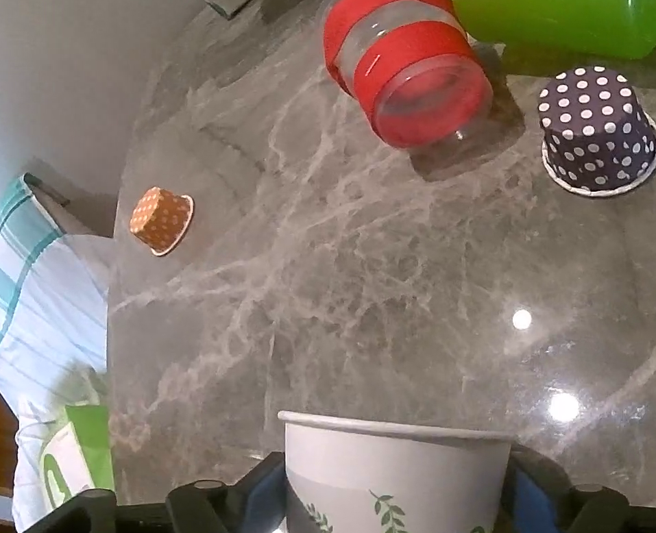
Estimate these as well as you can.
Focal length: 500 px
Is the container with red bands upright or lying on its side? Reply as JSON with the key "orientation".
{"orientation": "lying on its side"}
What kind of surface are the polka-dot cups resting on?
A gray marbled tabletop
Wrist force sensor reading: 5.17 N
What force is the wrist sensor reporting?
The wrist sensor is reporting a force of 5.17 N.
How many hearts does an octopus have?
Three hearts
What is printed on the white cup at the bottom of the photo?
It is printed with green leafy sprigs.
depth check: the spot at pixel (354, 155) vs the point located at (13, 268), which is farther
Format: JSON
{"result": "point located at (13, 268)"}
